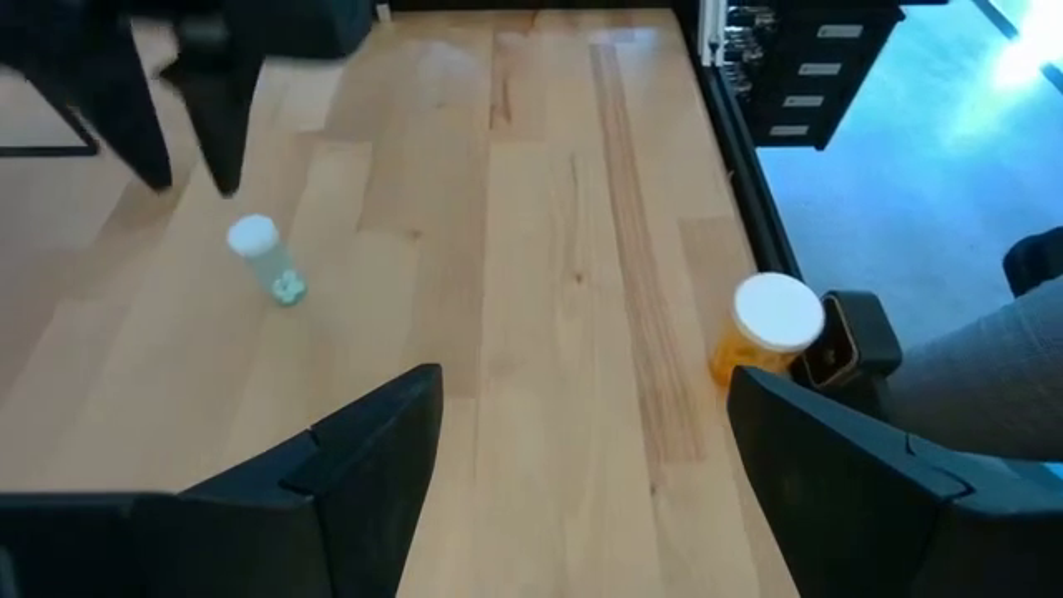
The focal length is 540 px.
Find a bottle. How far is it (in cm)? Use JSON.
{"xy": [256, 243], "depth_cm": 30.8}
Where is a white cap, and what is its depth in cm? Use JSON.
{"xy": [781, 316], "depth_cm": 27.4}
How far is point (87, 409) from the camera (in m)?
0.31
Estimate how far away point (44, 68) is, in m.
0.21
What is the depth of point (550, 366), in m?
0.33
